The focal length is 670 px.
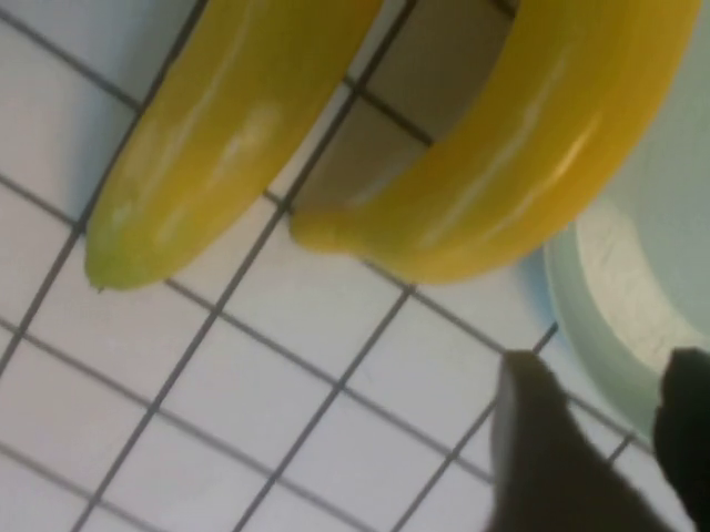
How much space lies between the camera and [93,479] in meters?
0.239

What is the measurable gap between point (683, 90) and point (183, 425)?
0.194 m

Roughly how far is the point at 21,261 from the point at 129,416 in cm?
6.2

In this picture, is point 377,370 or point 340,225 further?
point 377,370

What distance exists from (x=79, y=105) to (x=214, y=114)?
0.193 feet

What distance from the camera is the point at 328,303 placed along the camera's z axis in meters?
0.223

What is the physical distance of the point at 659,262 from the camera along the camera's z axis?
223 millimetres

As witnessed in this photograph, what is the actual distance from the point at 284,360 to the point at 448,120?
0.095m

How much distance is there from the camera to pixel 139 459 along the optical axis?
0.237m

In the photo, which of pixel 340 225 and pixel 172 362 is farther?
pixel 172 362

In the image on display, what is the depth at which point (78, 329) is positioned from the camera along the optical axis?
22.2 centimetres

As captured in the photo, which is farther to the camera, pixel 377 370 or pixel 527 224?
pixel 377 370

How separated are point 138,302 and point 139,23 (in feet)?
0.280

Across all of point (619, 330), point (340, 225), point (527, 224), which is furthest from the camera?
point (619, 330)

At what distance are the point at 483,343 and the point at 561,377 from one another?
0.102 ft

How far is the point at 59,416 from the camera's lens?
231 millimetres

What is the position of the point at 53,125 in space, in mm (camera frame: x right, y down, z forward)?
(-89, -46, 203)

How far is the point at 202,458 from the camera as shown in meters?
0.238

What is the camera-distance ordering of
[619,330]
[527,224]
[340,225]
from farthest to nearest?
[619,330] → [340,225] → [527,224]

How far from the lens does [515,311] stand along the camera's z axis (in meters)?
0.227

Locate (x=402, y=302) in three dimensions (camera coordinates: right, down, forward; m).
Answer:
(0.016, 0.007, 0.225)

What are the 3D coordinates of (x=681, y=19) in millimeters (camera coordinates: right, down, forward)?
(70, -56, 144)

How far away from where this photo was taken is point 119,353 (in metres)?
0.225
